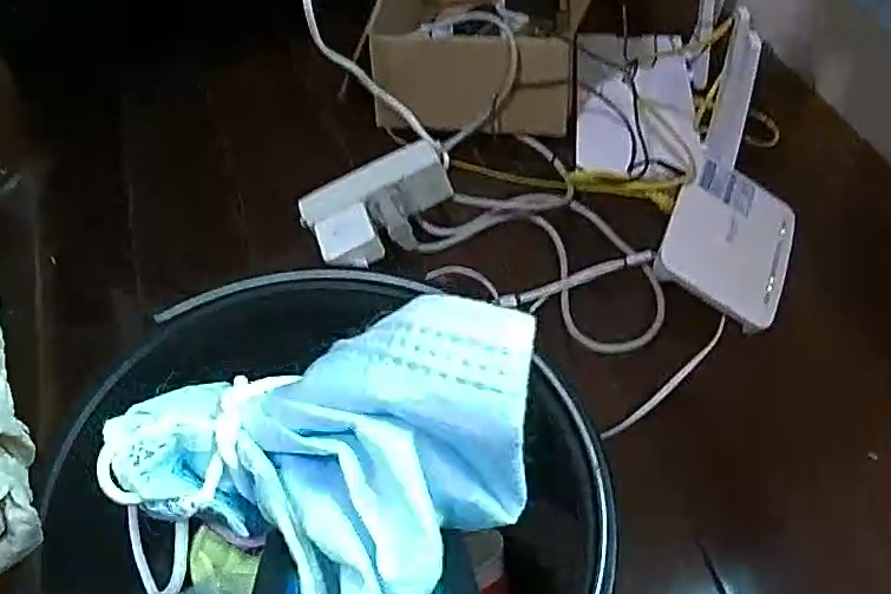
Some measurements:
Suppose the camera faces due south. Is the white router on the west or east side of the crumpled blue face mask? west
Facing the camera, which way do I nudge the crumpled blue face mask so it gets nearer the white router, my right or left? left
If you read the image row by row starting at the top edge, which of the white router or the crumpled blue face mask comes up first? the white router
